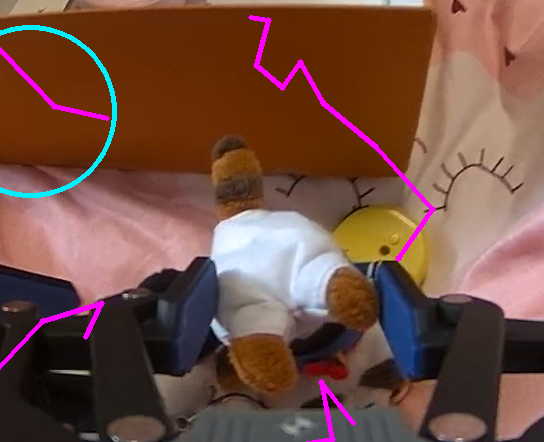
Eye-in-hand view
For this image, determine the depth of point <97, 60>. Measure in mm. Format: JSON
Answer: {"value_mm": 234}
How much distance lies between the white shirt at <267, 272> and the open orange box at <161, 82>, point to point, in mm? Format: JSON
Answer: {"value_mm": 133}
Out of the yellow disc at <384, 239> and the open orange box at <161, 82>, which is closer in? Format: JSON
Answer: {"value": "open orange box"}
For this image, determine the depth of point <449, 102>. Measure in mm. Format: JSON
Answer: {"value_mm": 309}
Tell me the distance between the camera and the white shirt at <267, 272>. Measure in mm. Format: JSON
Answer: {"value_mm": 146}
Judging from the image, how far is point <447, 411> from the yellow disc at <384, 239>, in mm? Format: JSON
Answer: {"value_mm": 220}
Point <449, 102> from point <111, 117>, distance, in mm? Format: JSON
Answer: {"value_mm": 194}
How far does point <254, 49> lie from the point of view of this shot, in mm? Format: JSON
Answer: {"value_mm": 221}
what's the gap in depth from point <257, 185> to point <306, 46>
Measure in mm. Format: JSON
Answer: {"value_mm": 44}
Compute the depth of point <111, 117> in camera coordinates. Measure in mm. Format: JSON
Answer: {"value_mm": 269}
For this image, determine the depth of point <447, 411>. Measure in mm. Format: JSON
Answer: {"value_mm": 64}
